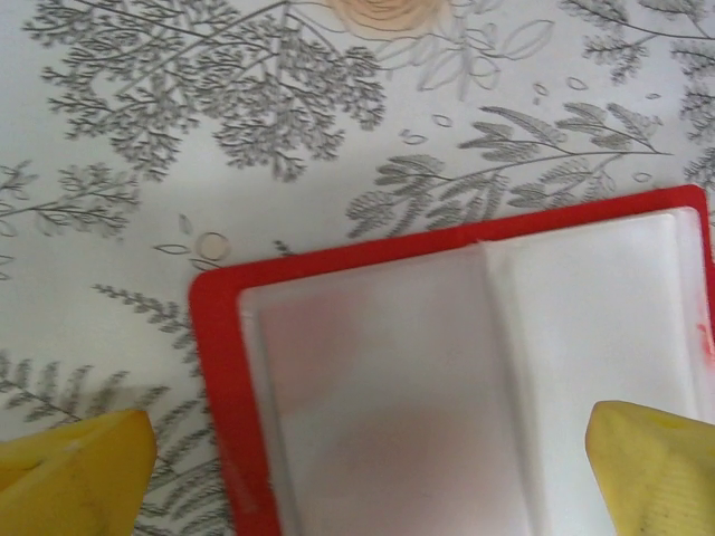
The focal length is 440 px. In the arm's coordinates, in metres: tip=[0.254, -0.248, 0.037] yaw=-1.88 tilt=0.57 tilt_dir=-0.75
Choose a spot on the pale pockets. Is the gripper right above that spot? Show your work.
Pale pockets: pixel (469, 381)
Spot straight below the gripper: (346, 402)
Gap right in the image ≈ 0.036 m
Gap up in the image ≈ 0.003 m
Image right, in the arm's axes = (cos(yaw), sin(yaw)) = (cos(-1.88), sin(-1.88)) = (-0.304, -0.953)
Image up, in the arm's axes = (-sin(yaw), cos(yaw)) = (0.953, -0.304)
Move = gap right × image right + gap up × image up = 0.036 × (-0.304, -0.953) + 0.003 × (0.953, -0.304) = (-0.008, -0.035) m
New position = tip + move = (0.254, -0.248) + (-0.008, -0.035) = (0.246, -0.283) m
Length of the move = √((-0.008)² + (-0.035)²) = 0.036 m
Lined up (within 0.02 m)? 0.036 ≥ 0.02, so no
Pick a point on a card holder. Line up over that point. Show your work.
Card holder: pixel (218, 381)
Spot straight below the gripper: (346, 402)
Gap right in the image ≈ -0.033 m
Gap up in the image ≈ 0.007 m
Image right, in the arm's axes = (cos(yaw), sin(yaw)) = (cos(-1.88), sin(-1.88)) = (-0.304, -0.953)
Image up, in the arm's axes = (-sin(yaw), cos(yaw)) = (0.953, -0.304)
Move = gap right × image right + gap up × image up = -0.033 × (-0.304, -0.953) + 0.007 × (0.953, -0.304) = (0.017, 0.029) m
New position = tip + move = (0.254, -0.248) + (0.017, 0.029) = (0.271, -0.219) m
Length of the move = √(0.017² + 0.029²) = 0.034 m
Lined up to begin with (within 0.02 m)? 0.034 ≥ 0.02, so no
